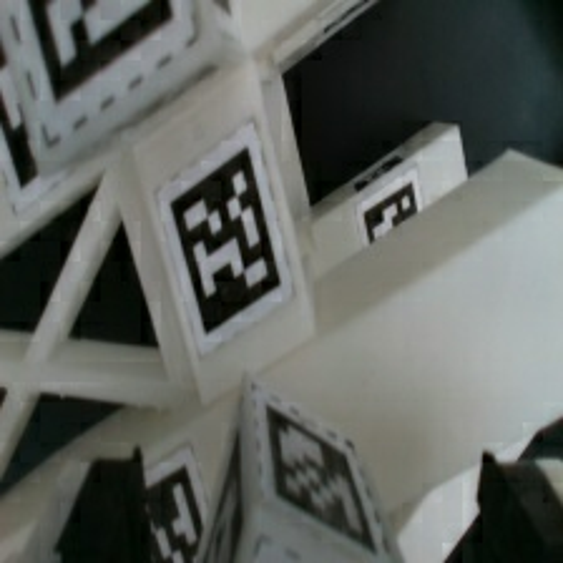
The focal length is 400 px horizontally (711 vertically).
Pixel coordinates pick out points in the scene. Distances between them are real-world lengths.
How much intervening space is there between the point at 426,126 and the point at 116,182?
0.143 m

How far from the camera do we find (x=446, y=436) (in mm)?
103

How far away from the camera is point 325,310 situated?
110mm

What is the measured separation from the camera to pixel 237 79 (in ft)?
0.304

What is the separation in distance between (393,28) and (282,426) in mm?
135

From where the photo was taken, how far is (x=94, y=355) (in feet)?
0.402

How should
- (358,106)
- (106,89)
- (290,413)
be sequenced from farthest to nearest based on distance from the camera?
1. (358,106)
2. (290,413)
3. (106,89)

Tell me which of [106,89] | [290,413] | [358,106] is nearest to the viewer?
[106,89]

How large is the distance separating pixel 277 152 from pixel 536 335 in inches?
5.03

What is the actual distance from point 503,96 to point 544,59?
0.066ft

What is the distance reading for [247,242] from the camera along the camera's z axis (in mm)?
99

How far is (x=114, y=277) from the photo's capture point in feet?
0.662

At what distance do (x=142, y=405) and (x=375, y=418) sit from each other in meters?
0.074

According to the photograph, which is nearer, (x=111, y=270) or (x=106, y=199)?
(x=106, y=199)

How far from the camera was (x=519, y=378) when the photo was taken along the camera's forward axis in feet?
0.326

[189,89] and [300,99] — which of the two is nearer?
[189,89]

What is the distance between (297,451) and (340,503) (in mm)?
11

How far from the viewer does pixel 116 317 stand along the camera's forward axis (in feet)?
0.672

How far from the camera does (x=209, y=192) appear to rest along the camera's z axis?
0.097 metres

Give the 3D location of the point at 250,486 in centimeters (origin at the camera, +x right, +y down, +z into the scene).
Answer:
(-0.6, 2.0, 6.9)

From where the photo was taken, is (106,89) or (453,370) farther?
(453,370)

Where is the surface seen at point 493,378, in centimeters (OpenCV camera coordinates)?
(5.2, 1.4, 10.0)

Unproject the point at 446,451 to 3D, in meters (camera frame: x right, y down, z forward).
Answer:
(0.042, 0.025, 0.104)
